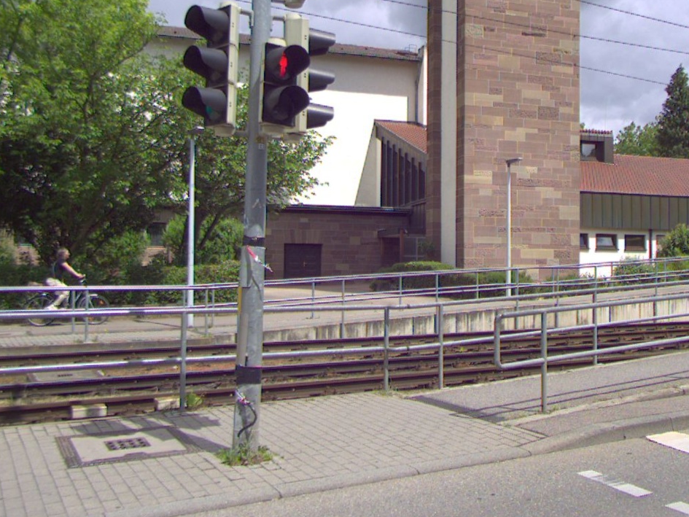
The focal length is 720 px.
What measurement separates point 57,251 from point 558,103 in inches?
768

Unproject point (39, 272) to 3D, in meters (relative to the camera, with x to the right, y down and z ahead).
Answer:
(-6.48, 0.28, 15.66)

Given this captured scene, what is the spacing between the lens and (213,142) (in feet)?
66.2

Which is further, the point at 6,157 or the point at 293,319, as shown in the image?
the point at 6,157

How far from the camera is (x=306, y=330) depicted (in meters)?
15.0

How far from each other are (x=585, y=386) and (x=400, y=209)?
107 feet

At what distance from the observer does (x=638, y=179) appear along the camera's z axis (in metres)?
35.2

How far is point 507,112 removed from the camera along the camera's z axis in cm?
2762

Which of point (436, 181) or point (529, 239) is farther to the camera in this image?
point (436, 181)

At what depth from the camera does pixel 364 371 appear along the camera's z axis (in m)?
8.90

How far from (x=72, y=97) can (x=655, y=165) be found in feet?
109

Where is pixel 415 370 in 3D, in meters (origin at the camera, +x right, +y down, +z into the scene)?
(0.94, 1.39, 9.29)

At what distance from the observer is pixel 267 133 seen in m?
5.22

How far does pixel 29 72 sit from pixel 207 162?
15.0 ft

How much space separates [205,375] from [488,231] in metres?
19.6

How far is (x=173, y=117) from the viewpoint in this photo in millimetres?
17585

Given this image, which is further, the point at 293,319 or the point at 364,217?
the point at 364,217

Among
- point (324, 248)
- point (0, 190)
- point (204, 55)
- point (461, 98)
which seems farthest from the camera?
point (324, 248)

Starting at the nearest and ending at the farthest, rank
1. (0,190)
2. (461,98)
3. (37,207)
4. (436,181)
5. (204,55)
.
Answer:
1. (204,55)
2. (37,207)
3. (0,190)
4. (461,98)
5. (436,181)

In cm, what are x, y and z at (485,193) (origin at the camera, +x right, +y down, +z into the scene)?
(546, -239, 2740)

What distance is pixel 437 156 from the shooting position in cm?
3039

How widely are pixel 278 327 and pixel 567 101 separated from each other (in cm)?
1859

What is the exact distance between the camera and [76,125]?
15539 millimetres
